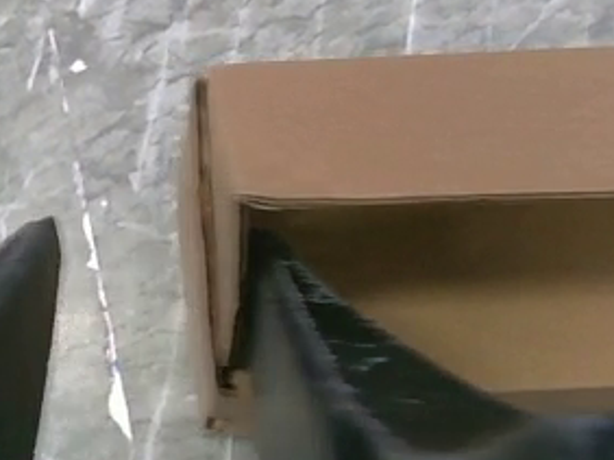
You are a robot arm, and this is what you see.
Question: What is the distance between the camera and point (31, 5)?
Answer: The depth is 35.4 centimeters.

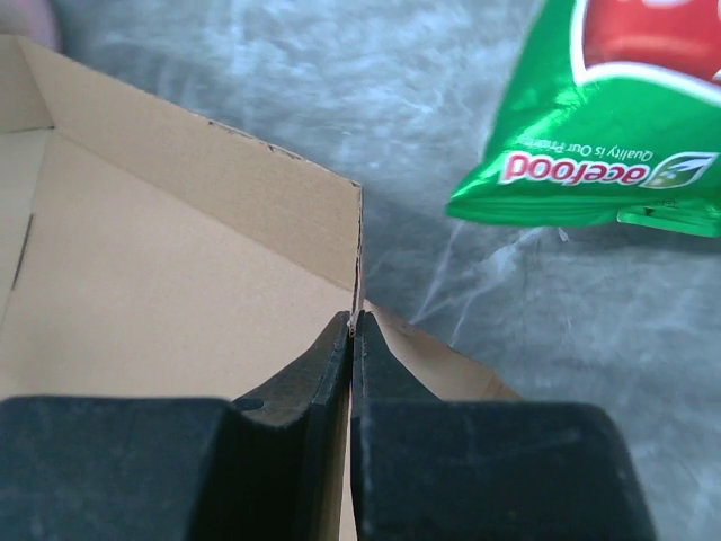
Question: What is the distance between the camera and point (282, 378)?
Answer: The depth is 9.0 centimeters.

